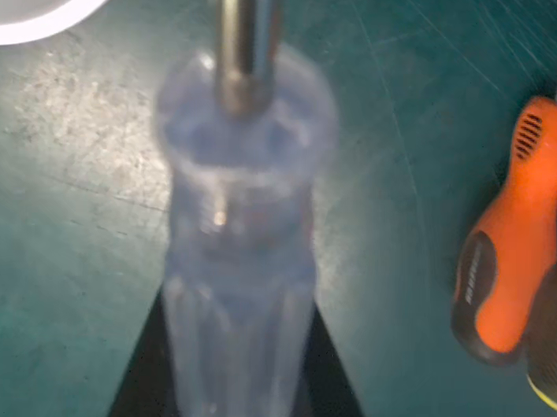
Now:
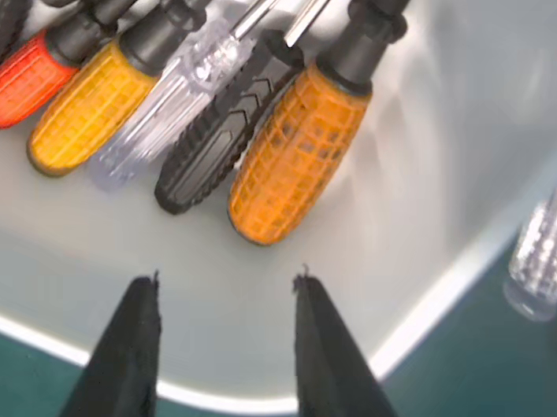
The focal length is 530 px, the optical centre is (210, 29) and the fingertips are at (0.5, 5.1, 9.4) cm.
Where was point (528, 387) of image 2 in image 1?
[417, 316]
